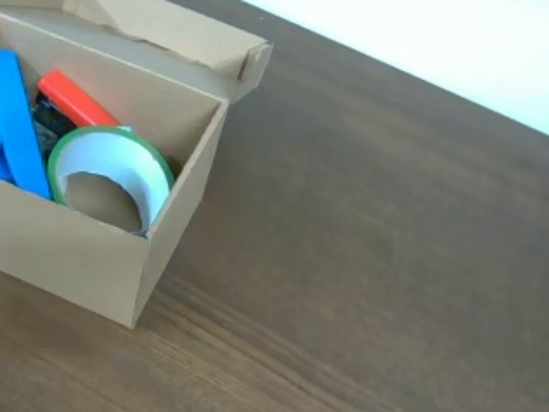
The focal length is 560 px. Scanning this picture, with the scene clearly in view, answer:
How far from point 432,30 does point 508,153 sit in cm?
15.1

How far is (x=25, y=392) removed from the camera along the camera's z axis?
316mm

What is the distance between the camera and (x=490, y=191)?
57.0 cm

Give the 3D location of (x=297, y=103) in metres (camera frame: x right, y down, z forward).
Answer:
(0.019, -0.102, 0.577)

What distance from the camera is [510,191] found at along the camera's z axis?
0.578m

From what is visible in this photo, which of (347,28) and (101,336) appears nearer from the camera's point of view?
(101,336)

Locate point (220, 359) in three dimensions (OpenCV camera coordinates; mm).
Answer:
(-37, 103, 370)

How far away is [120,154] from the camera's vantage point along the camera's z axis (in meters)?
0.392

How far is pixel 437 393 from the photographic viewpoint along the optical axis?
405 mm

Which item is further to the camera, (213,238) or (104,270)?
(213,238)

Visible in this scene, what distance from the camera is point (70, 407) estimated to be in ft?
1.046

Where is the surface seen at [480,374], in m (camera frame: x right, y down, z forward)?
(0.147, 0.123, 0.426)

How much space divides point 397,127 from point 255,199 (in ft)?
0.649

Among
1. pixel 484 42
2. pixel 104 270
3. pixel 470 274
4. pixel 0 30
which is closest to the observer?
pixel 104 270

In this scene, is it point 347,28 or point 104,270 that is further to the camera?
point 347,28

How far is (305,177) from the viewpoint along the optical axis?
51.0 centimetres

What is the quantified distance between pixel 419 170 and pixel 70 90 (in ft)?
1.083

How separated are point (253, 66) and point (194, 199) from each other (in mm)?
147

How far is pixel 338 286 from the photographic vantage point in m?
0.440

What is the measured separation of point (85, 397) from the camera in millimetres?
326

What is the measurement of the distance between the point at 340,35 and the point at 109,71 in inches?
13.78

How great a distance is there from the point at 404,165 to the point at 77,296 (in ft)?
1.105

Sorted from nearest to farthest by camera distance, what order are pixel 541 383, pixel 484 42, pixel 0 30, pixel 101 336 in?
1. pixel 101 336
2. pixel 0 30
3. pixel 541 383
4. pixel 484 42
